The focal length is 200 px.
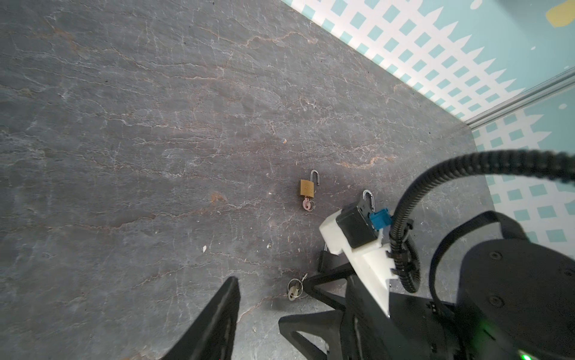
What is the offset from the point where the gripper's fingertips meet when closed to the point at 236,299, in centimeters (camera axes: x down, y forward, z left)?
(0.3, -0.3, 2.4)

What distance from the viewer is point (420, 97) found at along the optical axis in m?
0.625

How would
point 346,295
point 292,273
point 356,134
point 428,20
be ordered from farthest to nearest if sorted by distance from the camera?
point 428,20 → point 356,134 → point 292,273 → point 346,295

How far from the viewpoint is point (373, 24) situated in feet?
1.711

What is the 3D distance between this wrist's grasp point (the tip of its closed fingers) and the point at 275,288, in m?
0.187

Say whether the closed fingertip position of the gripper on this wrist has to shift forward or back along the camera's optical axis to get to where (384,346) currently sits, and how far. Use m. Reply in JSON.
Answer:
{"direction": "back", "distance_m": 0.036}

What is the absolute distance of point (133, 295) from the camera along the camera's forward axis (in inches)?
7.76

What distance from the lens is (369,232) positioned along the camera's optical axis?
6.83 inches

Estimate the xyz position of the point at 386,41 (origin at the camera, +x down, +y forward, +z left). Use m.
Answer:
(-0.340, 0.554, -0.263)

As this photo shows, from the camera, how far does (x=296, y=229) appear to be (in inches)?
11.72

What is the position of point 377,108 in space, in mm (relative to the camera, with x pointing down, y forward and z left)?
(-150, 495, -212)

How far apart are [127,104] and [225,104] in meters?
0.120

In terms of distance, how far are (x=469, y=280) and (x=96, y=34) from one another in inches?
17.55

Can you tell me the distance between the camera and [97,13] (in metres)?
0.266

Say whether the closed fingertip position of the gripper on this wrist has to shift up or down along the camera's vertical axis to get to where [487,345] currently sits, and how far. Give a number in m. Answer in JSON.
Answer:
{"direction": "down", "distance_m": 0.036}

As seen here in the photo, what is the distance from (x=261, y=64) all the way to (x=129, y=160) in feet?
0.849

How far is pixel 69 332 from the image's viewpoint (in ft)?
0.566

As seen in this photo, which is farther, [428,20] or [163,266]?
[428,20]

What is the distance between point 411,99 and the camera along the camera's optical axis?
1.947 ft

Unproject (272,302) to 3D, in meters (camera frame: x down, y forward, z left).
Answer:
(0.151, 0.252, 0.023)

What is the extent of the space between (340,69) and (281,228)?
0.379 metres

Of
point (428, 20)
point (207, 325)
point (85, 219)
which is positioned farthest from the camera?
point (428, 20)

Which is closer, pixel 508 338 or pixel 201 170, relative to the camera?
pixel 508 338

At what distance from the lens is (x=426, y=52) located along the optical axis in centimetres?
57.0

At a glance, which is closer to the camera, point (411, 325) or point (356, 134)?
point (411, 325)

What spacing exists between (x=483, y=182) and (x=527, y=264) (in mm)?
707

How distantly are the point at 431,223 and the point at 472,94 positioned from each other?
0.510 m
